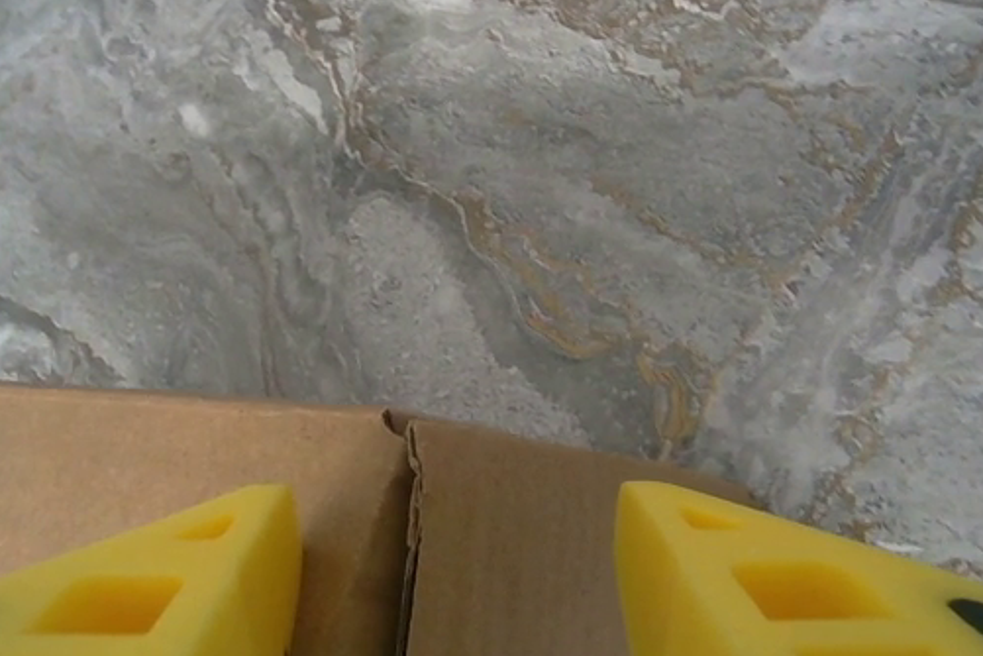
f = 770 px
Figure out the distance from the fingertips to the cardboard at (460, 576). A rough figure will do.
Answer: 1 cm.
